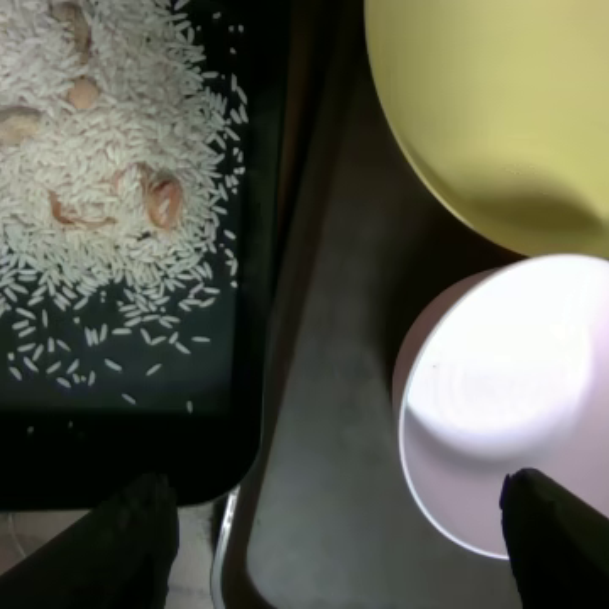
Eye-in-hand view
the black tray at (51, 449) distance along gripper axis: 9 cm.
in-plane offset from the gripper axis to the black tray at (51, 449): Left by 11 cm / down by 7 cm.
